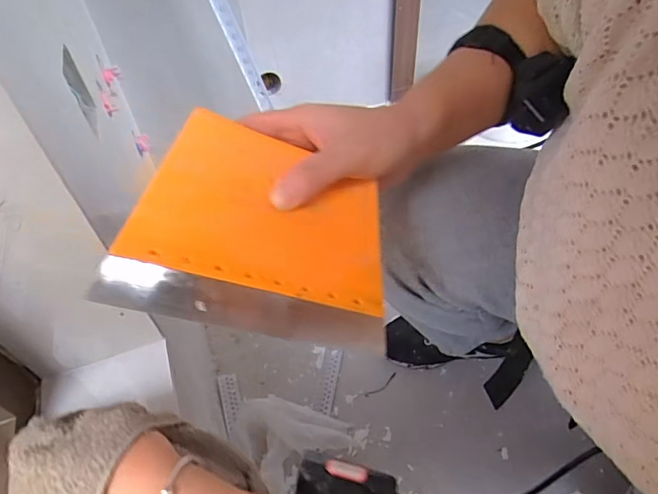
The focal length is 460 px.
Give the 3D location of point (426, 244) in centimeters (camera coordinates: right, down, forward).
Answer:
(8.1, -0.2, 38.9)

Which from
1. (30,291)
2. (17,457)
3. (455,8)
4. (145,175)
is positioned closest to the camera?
(17,457)

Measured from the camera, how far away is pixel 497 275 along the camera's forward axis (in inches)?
16.23

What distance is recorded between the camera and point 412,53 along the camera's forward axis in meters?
1.202

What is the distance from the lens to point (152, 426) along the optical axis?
0.333 meters

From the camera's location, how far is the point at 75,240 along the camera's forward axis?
34.0cm

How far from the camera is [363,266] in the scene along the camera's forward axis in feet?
0.991

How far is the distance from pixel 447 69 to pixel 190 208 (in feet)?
0.702

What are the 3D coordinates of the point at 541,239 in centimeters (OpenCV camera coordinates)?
(14.7, -0.5, 32.0)

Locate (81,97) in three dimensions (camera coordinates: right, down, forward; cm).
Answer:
(-26.2, -15.8, 49.1)

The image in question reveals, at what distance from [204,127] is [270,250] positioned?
82 millimetres

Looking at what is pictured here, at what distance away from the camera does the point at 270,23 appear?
3.333 ft

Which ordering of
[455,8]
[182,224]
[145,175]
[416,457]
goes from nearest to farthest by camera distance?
1. [182,224]
2. [416,457]
3. [145,175]
4. [455,8]

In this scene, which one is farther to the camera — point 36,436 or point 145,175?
point 145,175

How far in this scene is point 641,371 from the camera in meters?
0.271

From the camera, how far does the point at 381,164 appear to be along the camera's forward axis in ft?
0.968

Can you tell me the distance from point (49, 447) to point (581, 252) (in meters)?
0.375

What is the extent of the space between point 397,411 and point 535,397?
0.662ft

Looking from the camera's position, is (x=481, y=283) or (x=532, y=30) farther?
(x=481, y=283)

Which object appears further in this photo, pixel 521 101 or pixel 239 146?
pixel 521 101

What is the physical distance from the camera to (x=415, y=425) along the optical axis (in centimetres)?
68.6

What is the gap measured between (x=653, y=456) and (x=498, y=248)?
0.192 metres

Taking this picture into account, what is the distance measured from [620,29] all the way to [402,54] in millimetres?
1037
